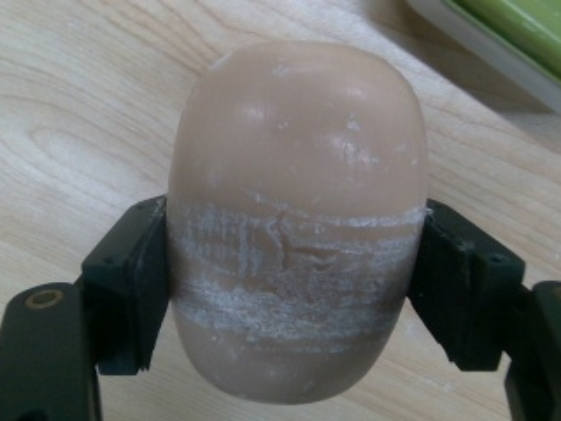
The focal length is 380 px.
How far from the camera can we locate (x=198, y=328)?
0.083 meters

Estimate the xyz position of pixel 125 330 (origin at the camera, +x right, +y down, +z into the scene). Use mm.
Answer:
(-28, 21, 66)

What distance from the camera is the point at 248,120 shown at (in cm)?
6.9

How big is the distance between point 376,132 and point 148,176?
0.091 metres

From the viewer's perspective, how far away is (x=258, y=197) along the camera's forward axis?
0.233 feet

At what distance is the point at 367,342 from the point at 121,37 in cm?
11.4

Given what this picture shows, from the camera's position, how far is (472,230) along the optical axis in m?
0.081

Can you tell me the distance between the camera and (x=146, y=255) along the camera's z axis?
0.071m

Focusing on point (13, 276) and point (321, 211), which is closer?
point (321, 211)

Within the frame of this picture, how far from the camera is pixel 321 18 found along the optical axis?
0.388 feet

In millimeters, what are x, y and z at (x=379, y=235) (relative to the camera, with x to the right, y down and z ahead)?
(20, 5, 76)

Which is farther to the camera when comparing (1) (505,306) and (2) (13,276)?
(2) (13,276)

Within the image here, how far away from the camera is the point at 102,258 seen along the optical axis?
6.6 cm

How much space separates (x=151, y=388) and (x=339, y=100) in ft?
0.521

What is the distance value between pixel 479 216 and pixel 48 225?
0.530 feet

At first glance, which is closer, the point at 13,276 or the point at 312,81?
the point at 312,81

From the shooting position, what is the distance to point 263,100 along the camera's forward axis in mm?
68
